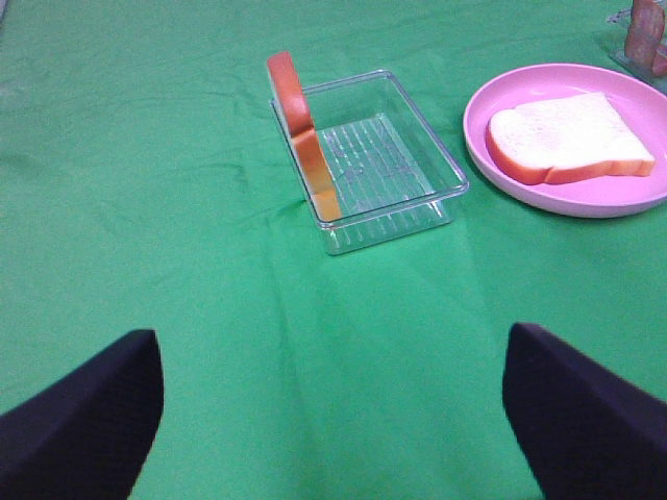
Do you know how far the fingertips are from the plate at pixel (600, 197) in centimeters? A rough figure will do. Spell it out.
Forty-three centimetres
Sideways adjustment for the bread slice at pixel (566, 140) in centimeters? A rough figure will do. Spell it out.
Twenty-three centimetres right
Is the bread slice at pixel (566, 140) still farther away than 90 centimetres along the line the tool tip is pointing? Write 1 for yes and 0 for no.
0
